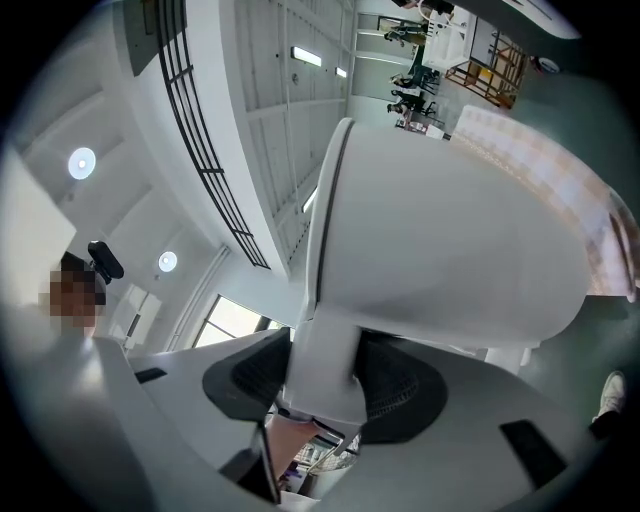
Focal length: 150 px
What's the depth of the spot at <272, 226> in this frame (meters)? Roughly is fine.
The camera is 2.65m from the spot at <272, 226>.

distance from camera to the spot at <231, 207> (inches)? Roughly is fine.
Roughly 101in.

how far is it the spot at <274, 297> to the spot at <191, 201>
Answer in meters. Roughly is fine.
It's about 3.25m.

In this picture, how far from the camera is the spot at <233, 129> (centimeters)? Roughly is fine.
Around 122cm.

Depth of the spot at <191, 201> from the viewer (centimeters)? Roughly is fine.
Maybe 271cm.

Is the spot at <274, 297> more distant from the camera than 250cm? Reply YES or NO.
YES

